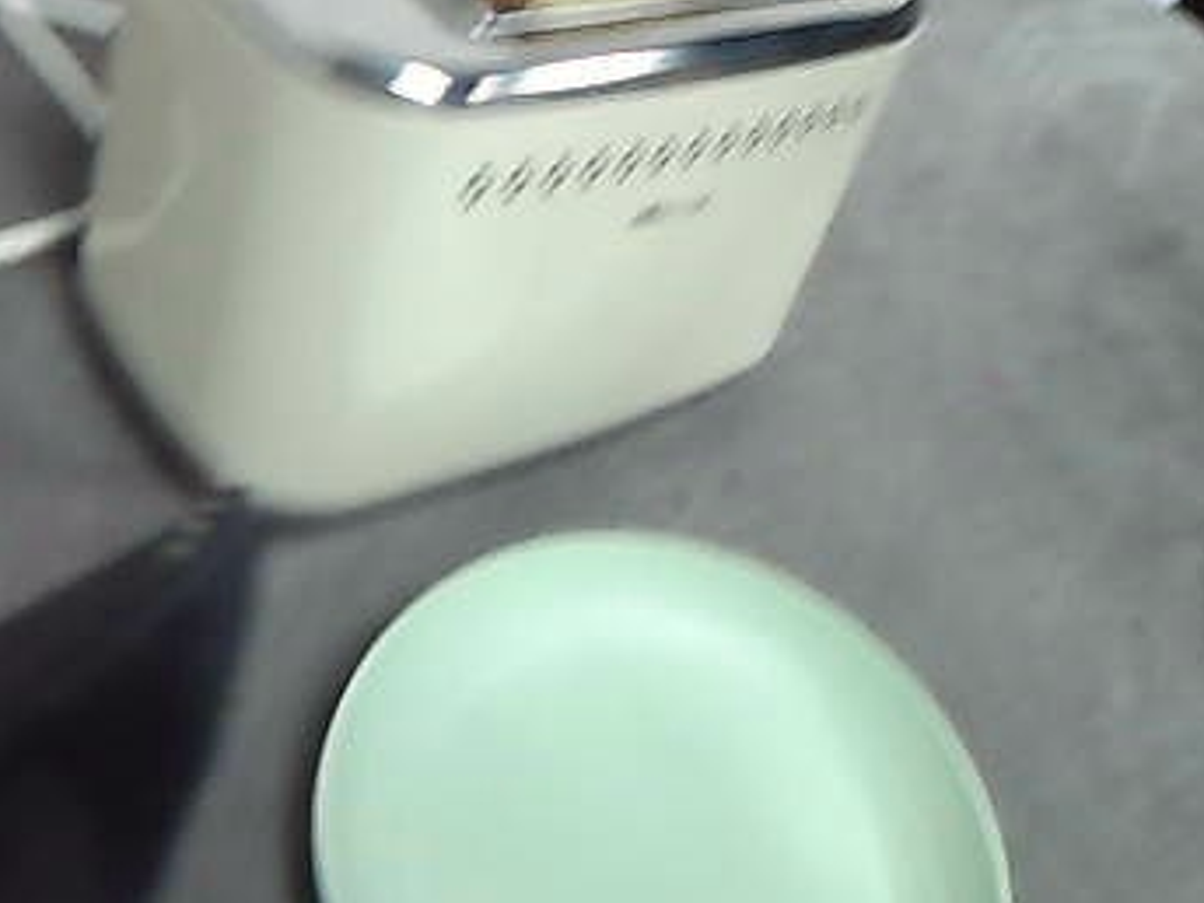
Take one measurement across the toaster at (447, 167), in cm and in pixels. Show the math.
True span: about 24.6 cm
Opposite edges: (98, 157), (847, 179)
Span in pixels = sqrt((847 - 98)^2 + (179 - 157)^2) = 749 px
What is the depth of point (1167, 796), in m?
0.540
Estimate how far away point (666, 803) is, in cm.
47.0
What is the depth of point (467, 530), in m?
0.534
